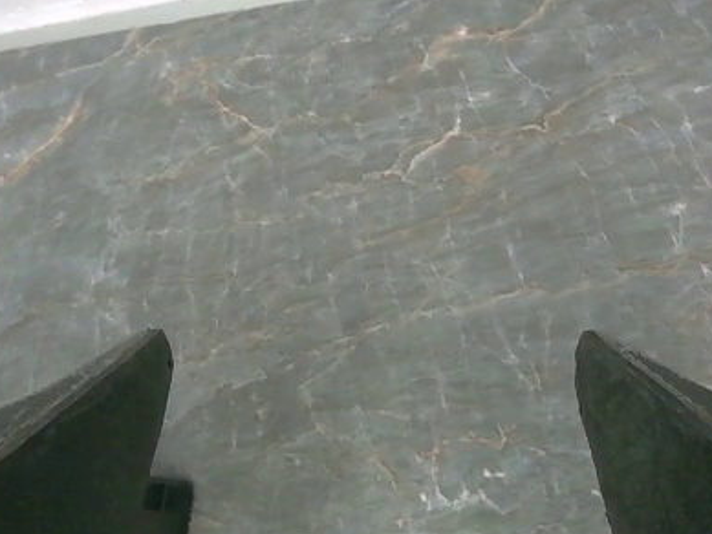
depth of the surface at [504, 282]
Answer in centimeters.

about 35.0 cm

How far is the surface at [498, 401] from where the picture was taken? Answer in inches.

about 13.0 in

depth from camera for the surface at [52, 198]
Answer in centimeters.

about 48.7 cm

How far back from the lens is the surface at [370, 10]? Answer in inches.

about 17.4 in

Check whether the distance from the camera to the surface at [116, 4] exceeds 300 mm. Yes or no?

yes

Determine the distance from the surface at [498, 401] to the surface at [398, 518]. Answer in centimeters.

about 7.1 cm

